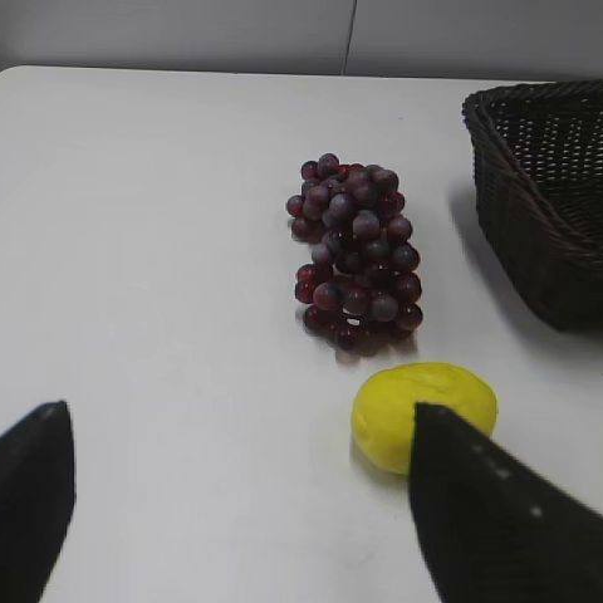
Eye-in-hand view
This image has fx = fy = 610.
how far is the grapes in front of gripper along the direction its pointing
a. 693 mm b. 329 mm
b
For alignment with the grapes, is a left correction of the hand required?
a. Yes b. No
b
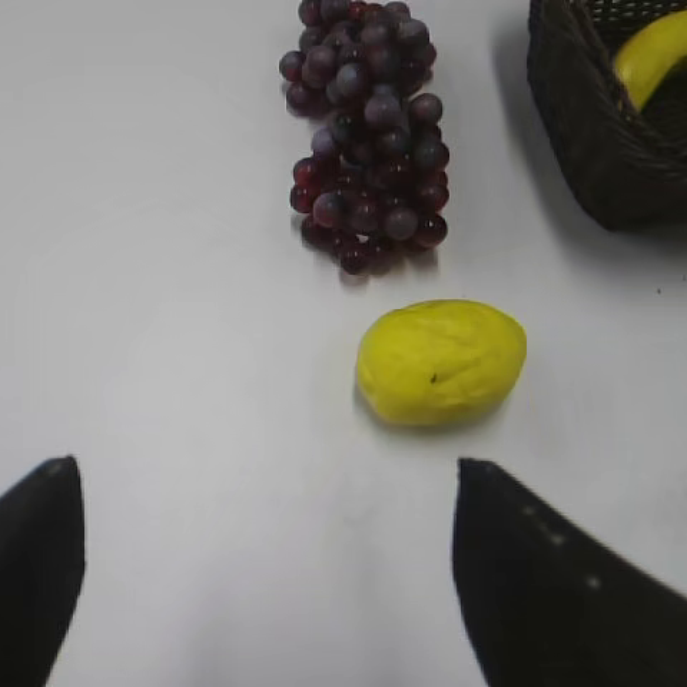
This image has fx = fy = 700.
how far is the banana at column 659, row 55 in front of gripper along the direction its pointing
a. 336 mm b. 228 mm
a
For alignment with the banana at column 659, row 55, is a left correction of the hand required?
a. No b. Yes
a
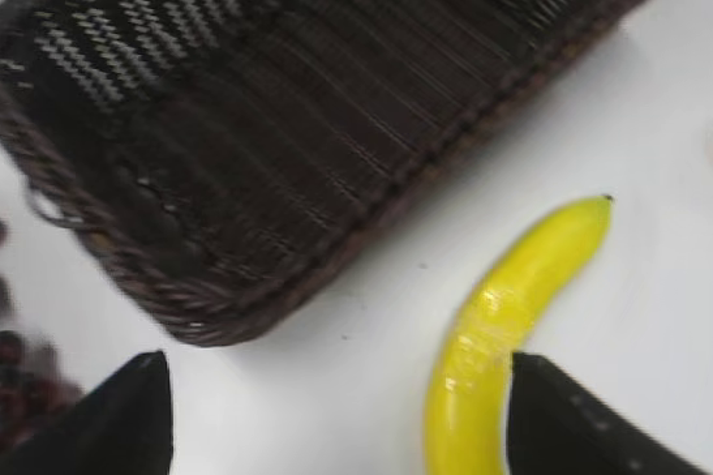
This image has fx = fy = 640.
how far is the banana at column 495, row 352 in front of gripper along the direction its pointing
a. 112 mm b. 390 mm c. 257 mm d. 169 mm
d
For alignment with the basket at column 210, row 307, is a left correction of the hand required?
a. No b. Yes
b
